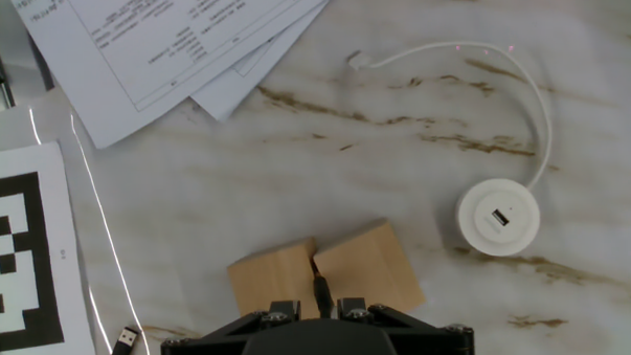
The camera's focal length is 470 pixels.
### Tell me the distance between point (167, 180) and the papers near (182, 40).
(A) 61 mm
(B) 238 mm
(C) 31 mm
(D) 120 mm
(D)

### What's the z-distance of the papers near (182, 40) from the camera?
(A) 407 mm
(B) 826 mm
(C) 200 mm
(A)

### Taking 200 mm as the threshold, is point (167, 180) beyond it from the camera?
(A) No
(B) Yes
(B)

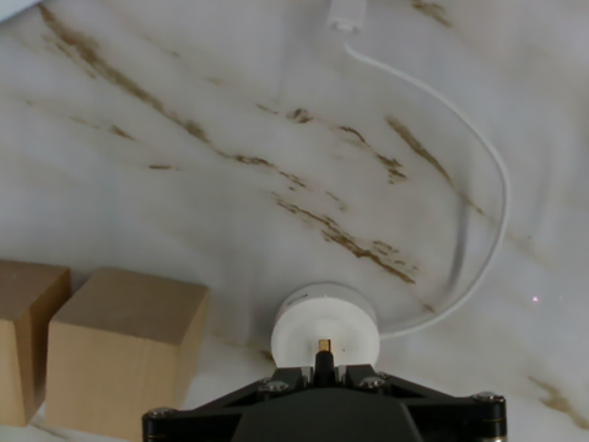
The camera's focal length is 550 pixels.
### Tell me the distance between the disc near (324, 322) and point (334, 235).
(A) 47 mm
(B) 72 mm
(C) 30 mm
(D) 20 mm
(A)

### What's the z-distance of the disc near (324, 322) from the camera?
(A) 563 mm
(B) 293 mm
(B)

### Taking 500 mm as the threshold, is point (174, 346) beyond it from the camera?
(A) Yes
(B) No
(B)

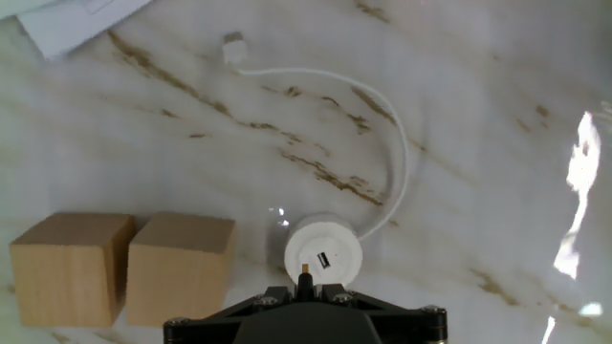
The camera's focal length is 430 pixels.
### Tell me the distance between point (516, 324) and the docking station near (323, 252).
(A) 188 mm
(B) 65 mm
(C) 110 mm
(A)

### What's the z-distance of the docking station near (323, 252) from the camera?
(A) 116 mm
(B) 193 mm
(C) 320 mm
(C)

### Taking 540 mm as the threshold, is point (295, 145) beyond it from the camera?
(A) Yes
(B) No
(B)

